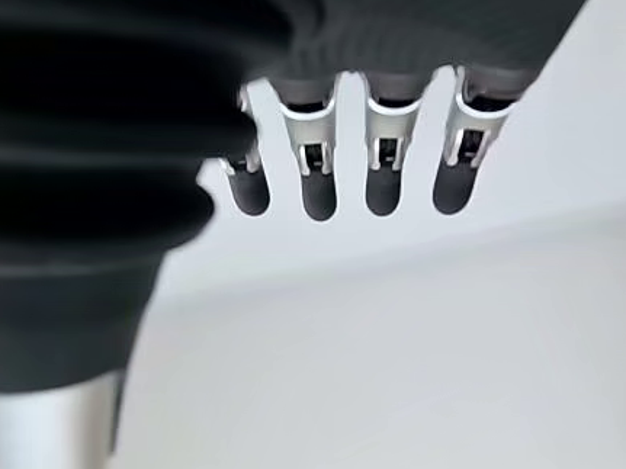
depth from camera for the spot at 559,283
A: 102.9 centimetres
B: 55.1 centimetres
C: 192.3 centimetres
=> A: 102.9 centimetres
I need to know: is the spot at 530,325 over 40 centimetres from the camera?
A: Yes
B: No
=> A: Yes
The spot at 70,176 or the spot at 84,381, which one's closer?
A: the spot at 84,381
B: the spot at 70,176
=> B: the spot at 70,176
What distance is the spot at 125,312 from the camera at?
A: 9.3 centimetres
B: 4.6 centimetres
C: 18.8 centimetres
D: 38.0 centimetres
=> A: 9.3 centimetres
The spot at 352,6: more than 4 centimetres from the lens or not?
A: No
B: Yes
=> B: Yes
Range to the spot at 305,45?
A: 8.2 centimetres
B: 17.4 centimetres
=> A: 8.2 centimetres
